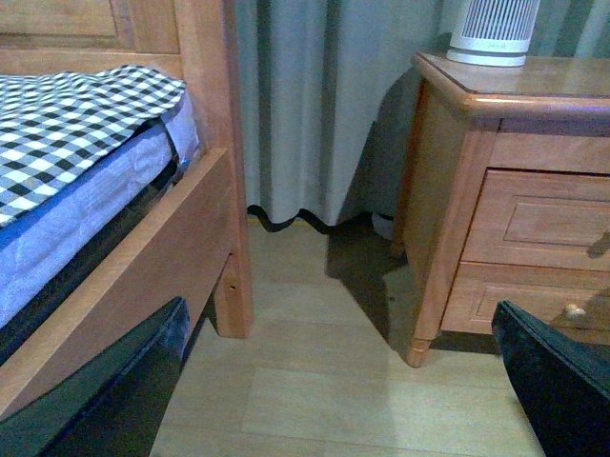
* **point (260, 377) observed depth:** 665 mm
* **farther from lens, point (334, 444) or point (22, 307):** Point (334, 444)
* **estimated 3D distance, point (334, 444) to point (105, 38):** 646 mm
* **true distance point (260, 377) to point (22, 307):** 488 mm
